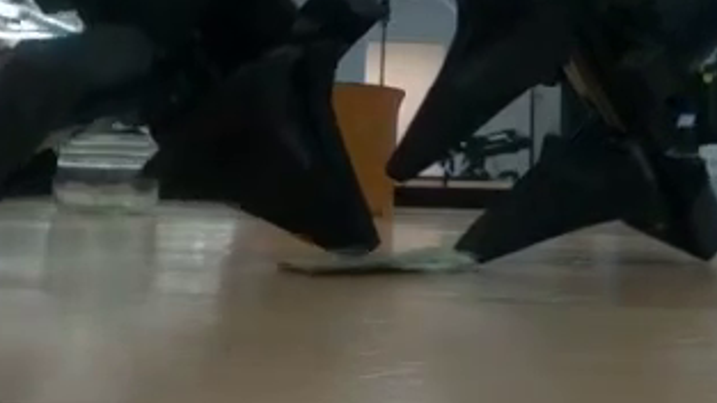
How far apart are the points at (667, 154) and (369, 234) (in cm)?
12.8
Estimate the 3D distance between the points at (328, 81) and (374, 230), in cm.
5.9
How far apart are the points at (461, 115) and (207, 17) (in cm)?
9.2
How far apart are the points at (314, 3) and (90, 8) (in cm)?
9.1
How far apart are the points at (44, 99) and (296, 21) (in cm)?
12.6
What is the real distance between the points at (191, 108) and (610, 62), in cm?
14.6
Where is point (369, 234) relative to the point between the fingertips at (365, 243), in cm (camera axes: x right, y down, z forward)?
0.2, -0.4, -0.3
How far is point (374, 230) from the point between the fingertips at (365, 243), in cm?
0.6
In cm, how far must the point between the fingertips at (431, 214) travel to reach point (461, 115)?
4.0
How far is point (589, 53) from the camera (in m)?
0.285
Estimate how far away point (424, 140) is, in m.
0.248
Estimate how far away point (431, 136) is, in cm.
24.7
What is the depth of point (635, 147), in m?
0.293
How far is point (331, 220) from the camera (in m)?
0.261
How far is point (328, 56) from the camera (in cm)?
28.0
